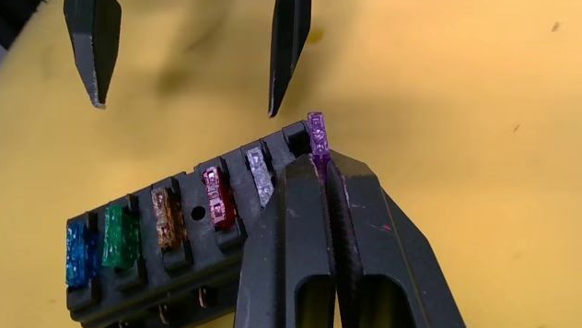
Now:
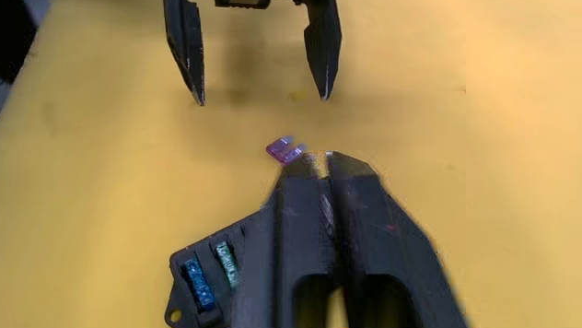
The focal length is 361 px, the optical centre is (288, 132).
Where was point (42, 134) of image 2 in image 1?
[29, 83]
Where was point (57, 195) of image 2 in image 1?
[25, 145]
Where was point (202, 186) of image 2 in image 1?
[167, 144]
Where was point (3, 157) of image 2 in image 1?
out of view
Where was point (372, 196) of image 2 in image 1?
on the gripper
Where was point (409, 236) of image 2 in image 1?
on the gripper
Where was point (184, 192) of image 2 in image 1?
[147, 149]
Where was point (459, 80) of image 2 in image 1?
[545, 18]
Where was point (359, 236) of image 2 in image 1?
on the gripper
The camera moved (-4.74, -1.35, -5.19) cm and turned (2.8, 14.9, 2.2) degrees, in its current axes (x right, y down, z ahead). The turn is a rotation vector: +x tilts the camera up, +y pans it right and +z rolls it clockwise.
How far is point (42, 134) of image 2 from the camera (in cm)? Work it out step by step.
In image 1: (29, 83)
Lens distortion: small
Corrected for the turn = (29, 83) rotated by (-2.8, -14.9, -2.2) degrees = (-151, 105)
Parallax in x = -151 - 42 = -193 px
Pixels from centre = -151 - 288 = -439 px
Depth = (focal length × move right - pixels from centre × move ahead) / parallax = (361 × (-4.74) - (-439) × (-5.19)) / (-193) = (-1711.14 - 2278.41) / (-193) = -3989.55 / (-193) = 20.7 cm
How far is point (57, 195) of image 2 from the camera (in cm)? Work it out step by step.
In image 1: (25, 145)
Lens distortion: small
Corrected for the turn = (25, 145) rotated by (-2.8, -14.9, -2.2) degrees = (-158, 184)
Parallax in x = -158 - 57 = -215 px
Pixels from centre = -158 - 288 = -446 px
Depth = (focal length × move right - pixels from centre × move ahead) / parallax = (361 × (-4.74) - (-446) × (-5.19)) / (-215) = (-1711.14 - 2314.74) / (-215) = -4025.88 / (-215) = 18.7 cm
